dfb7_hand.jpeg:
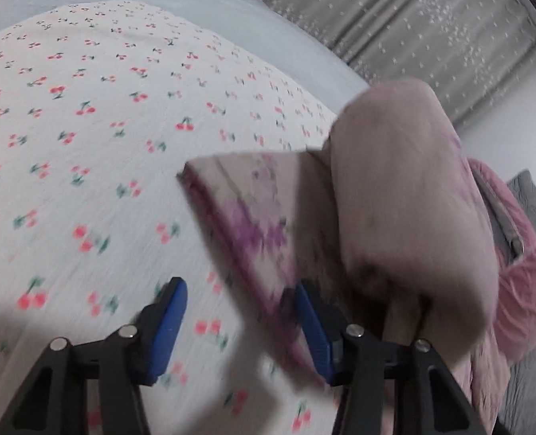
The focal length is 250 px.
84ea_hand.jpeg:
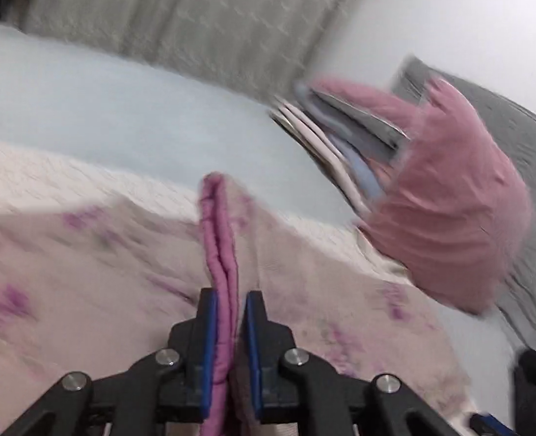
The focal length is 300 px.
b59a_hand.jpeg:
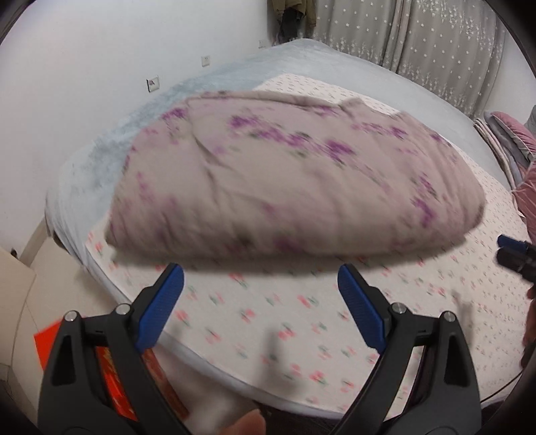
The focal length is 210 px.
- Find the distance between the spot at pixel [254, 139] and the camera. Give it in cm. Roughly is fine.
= 23
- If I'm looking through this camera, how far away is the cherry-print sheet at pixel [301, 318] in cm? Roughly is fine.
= 19
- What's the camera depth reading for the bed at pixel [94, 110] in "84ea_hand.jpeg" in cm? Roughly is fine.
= 53
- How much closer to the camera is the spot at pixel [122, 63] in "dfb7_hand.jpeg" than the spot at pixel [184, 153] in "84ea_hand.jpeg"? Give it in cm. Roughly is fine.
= 40
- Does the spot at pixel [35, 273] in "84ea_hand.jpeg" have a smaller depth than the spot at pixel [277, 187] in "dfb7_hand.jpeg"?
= no
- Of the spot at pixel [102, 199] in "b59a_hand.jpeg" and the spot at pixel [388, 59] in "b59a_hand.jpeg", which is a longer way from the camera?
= spot at pixel [388, 59] in "b59a_hand.jpeg"
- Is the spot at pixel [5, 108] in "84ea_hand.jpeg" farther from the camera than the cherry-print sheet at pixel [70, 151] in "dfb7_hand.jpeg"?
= yes
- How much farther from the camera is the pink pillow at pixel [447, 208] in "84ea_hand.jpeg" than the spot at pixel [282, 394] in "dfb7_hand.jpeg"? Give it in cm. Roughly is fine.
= 41
